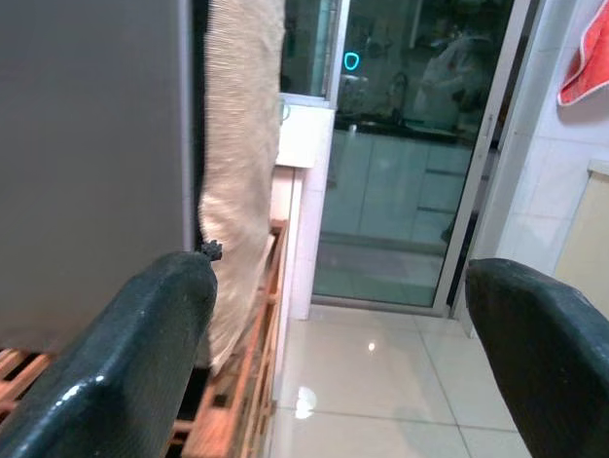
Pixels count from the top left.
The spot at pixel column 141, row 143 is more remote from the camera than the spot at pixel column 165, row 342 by 24 cm.
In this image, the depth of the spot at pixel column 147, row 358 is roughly 6 cm.
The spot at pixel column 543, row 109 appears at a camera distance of 113 cm.
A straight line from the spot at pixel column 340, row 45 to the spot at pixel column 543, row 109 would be 62 cm long.
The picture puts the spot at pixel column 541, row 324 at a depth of 7 cm.
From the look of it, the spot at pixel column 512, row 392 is 8 cm from the camera.
